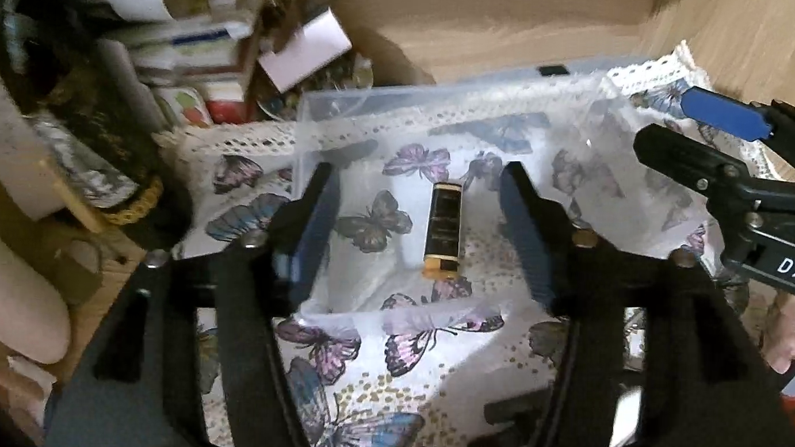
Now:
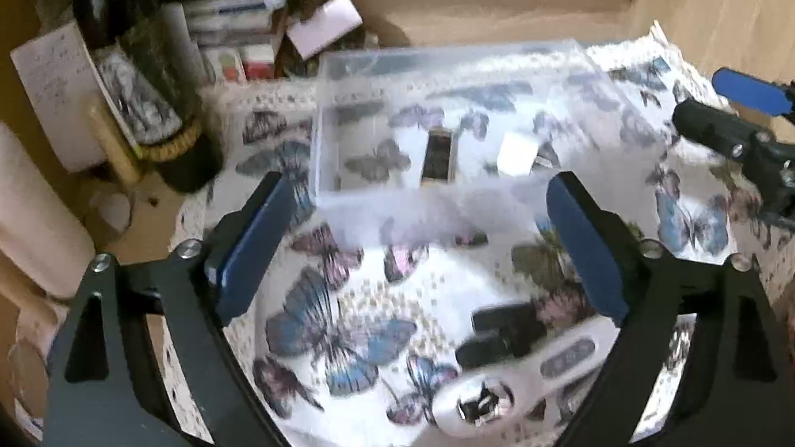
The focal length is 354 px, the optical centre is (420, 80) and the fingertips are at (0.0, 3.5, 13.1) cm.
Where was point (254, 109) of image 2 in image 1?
[224, 153]
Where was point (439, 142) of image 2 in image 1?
[445, 200]
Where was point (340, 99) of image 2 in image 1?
[326, 140]
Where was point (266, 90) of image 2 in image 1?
[237, 133]
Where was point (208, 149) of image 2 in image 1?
[174, 204]
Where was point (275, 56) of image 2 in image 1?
[245, 93]
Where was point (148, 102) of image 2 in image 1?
[92, 170]
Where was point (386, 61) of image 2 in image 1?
[378, 98]
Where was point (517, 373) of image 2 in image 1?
out of view
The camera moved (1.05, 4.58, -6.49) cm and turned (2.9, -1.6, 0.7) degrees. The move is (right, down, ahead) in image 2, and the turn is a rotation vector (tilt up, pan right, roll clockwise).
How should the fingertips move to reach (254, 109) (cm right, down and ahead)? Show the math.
Match in image 1: (224, 153)
Lens distortion: too large to triangulate
Depth by eye ≈ 31.6 cm
Right of the camera ≈ -16.1 cm
Down from the camera ≈ 2.8 cm
From the fingertips = (right, down, depth) - fingertips = (-16.1, 2.8, 31.6) - (0.0, 3.5, 13.1) = (-16.1, -0.7, 18.5) cm
Would closing now pinch that exact spot? no
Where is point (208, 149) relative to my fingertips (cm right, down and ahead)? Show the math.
Match in image 1: (174, 204)
Lens distortion: too large to triangulate
Depth by eye ≈ 27.1 cm
Right of the camera ≈ -19.0 cm
Down from the camera ≈ 6.2 cm
From the fingertips = (right, down, depth) - fingertips = (-19.0, 6.2, 27.1) - (0.0, 3.5, 13.1) = (-19.0, 2.7, 14.0) cm
Would closing now pinch that exact spot? no
